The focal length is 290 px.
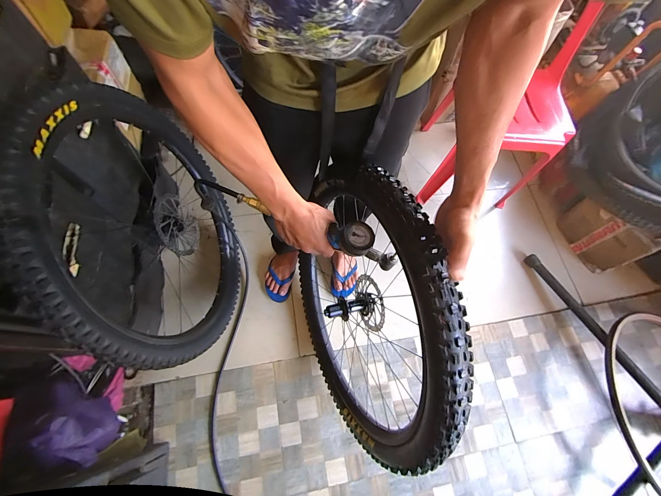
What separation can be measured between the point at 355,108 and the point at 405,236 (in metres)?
0.24

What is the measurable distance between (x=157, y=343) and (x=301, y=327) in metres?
0.50

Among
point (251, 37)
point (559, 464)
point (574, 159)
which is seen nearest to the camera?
point (251, 37)

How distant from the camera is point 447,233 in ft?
1.50

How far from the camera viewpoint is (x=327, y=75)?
44.0 centimetres

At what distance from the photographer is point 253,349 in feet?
3.45

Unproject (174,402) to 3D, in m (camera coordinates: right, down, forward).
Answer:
(-0.519, 0.514, 0.972)

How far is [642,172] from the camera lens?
1.04 metres

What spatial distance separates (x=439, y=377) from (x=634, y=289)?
1366 mm

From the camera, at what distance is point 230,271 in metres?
1.09

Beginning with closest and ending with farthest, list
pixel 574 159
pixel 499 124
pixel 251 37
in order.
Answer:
pixel 251 37, pixel 499 124, pixel 574 159

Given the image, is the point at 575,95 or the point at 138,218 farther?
the point at 575,95

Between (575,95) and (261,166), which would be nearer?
(261,166)

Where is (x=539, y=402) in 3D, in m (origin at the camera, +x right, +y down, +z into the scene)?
(0.755, 0.557, 1.054)

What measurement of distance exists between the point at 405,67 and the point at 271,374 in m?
0.98

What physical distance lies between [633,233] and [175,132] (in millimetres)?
1663

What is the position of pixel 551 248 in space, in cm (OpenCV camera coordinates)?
(98.9, 0.3, 130.6)

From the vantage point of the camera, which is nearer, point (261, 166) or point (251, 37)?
point (251, 37)

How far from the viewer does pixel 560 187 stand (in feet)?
4.43

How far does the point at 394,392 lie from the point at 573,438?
627mm

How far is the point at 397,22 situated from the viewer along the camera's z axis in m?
0.29

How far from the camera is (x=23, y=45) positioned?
63.9 cm

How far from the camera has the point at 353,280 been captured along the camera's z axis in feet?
3.70
